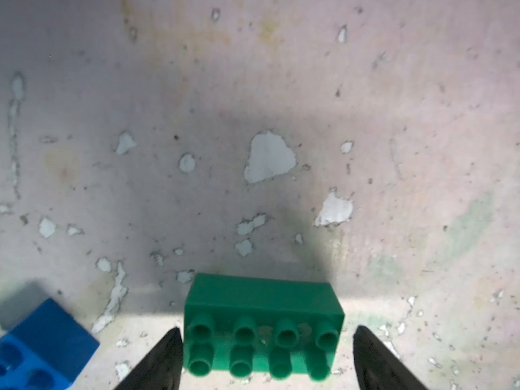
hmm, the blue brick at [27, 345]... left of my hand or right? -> Left for the blue brick at [27, 345].
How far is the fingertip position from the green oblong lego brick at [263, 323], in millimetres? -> 9 millimetres, roughly.
